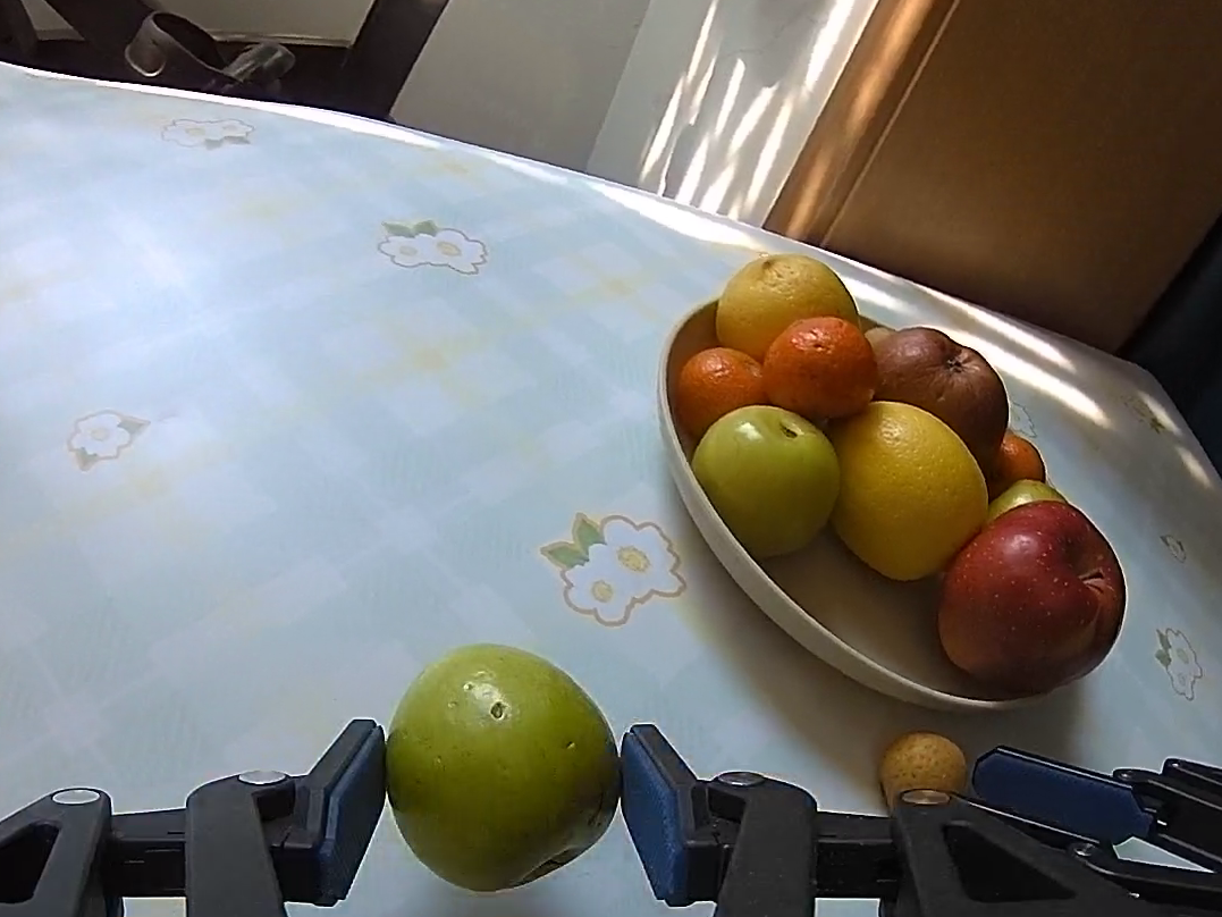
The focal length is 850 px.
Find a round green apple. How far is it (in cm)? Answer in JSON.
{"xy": [504, 773], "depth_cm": 13.2}
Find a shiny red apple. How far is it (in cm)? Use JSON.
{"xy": [1034, 594], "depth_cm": 21.6}
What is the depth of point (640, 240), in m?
0.390
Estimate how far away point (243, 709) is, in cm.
19.9
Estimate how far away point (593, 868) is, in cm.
19.8
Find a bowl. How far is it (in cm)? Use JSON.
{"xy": [869, 624], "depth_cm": 26.8}
